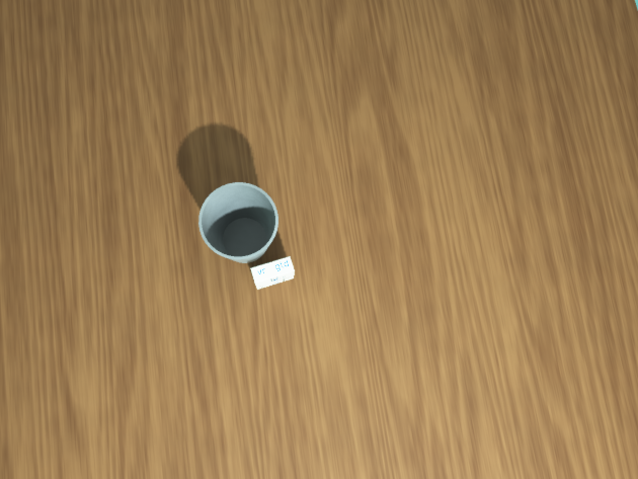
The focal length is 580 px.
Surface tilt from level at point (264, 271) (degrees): 0 degrees
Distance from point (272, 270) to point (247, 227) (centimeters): 9.0 cm
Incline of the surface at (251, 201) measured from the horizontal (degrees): 83 degrees
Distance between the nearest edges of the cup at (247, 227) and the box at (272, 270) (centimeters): 0.9 cm
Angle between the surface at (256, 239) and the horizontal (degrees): 0 degrees
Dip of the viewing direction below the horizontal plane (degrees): 78 degrees
